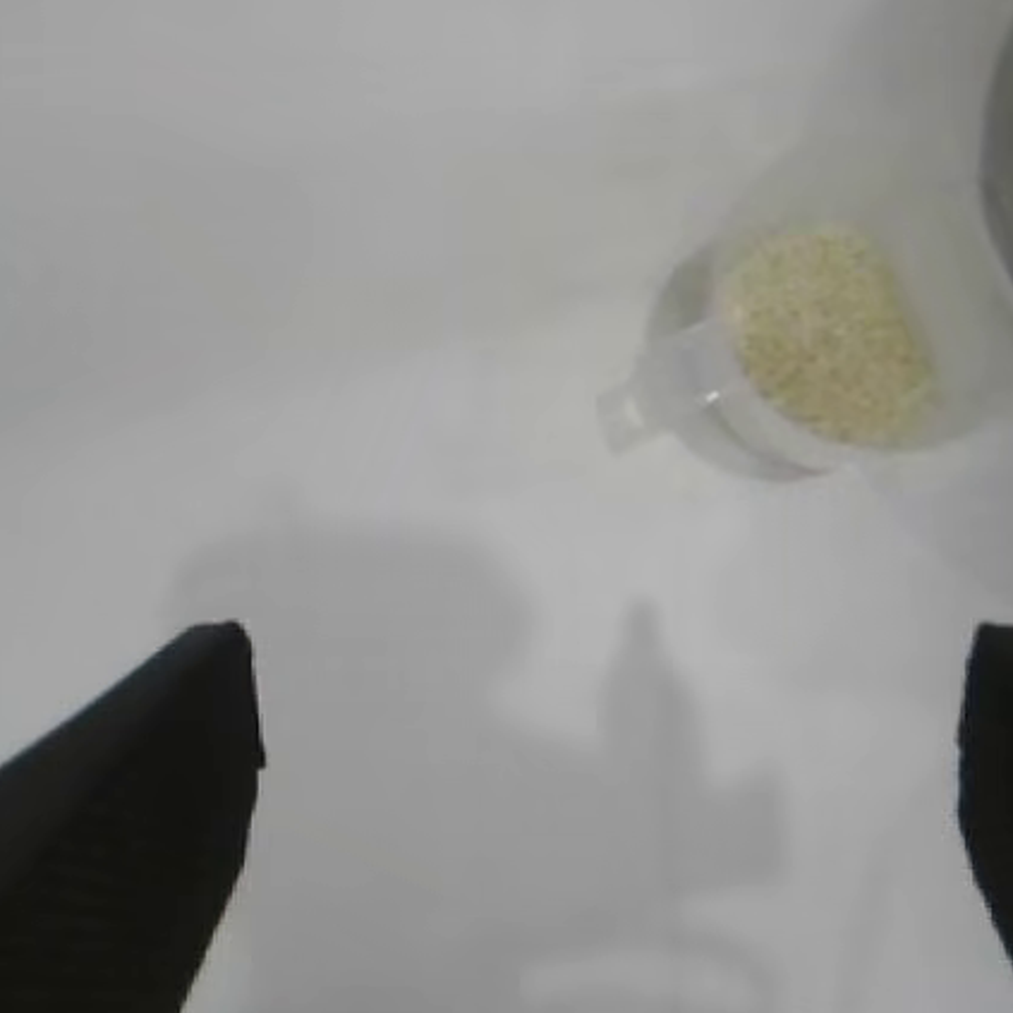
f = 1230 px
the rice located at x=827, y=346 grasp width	4.1 cm
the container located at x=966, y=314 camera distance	33.0 cm
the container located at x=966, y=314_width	9.9 cm
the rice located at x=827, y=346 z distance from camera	30.0 cm
